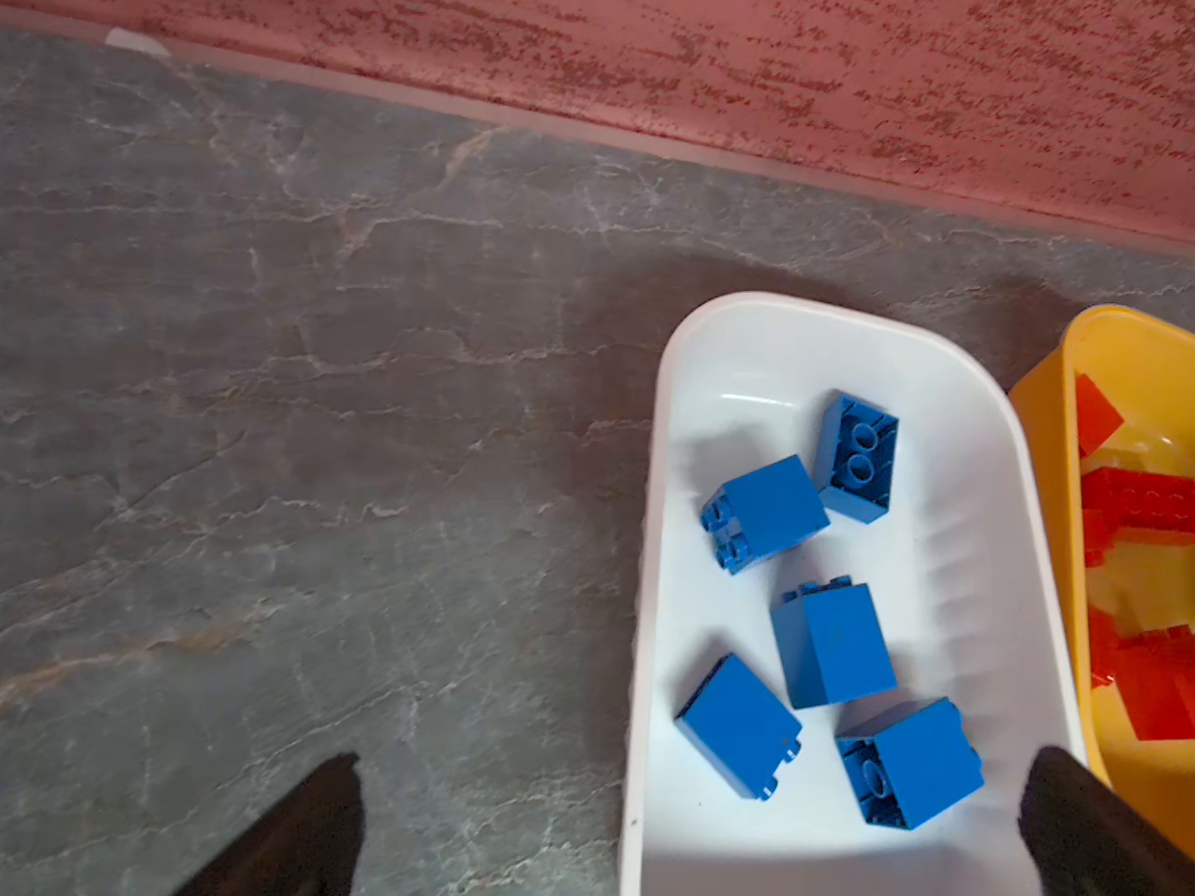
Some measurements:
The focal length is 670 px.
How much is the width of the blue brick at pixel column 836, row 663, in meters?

around 0.041 m

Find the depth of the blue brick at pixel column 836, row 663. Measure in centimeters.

around 25.8 cm

